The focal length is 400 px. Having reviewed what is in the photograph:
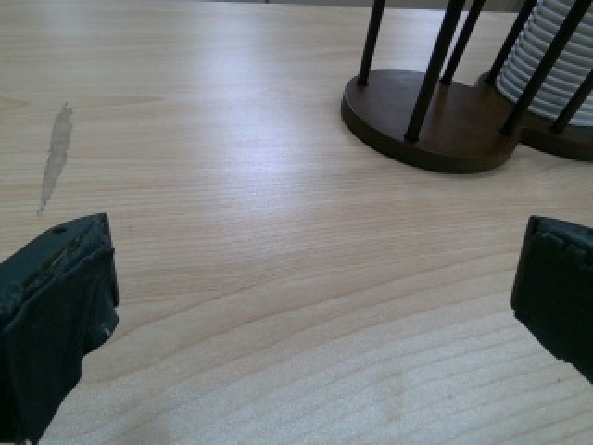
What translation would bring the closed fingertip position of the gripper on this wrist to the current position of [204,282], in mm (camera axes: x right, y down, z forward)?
(-37, 20, 36)

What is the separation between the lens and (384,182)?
21.0 cm

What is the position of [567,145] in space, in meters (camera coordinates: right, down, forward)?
(0.163, -0.046, 0.251)

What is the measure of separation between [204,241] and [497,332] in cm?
11.6

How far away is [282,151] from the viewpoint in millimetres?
217

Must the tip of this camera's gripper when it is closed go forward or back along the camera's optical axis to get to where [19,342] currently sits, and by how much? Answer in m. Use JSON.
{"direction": "back", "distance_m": 0.057}

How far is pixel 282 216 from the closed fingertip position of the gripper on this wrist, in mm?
69

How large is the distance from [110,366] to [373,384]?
8.2 centimetres

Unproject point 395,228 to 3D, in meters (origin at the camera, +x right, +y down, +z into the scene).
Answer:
(0.045, 0.003, 0.185)

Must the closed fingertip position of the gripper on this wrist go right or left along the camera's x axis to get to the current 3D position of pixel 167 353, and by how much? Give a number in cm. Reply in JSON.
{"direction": "left", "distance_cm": 4.4}

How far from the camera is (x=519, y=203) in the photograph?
21.5 centimetres

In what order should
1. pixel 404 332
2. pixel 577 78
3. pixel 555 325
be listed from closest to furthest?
pixel 555 325 → pixel 404 332 → pixel 577 78

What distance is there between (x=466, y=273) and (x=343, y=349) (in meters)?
0.068

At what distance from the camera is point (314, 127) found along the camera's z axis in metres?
0.240

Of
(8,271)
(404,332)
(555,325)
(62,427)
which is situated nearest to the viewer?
(8,271)

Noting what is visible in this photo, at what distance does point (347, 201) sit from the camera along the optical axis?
0.638ft

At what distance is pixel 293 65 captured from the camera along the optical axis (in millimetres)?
301

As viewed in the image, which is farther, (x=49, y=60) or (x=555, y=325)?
(x=49, y=60)

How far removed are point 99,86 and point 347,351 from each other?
0.215 meters

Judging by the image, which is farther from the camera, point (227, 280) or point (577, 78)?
point (577, 78)

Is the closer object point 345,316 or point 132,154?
point 345,316

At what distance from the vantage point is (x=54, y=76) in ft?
0.791

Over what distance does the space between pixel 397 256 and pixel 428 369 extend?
5.0 cm

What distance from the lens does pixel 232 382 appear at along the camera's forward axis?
0.402 feet

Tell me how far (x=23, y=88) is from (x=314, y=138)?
17.4cm

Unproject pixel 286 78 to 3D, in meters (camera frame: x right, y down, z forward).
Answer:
(-0.007, -0.101, 0.283)

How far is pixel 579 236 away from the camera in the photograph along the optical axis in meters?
0.076
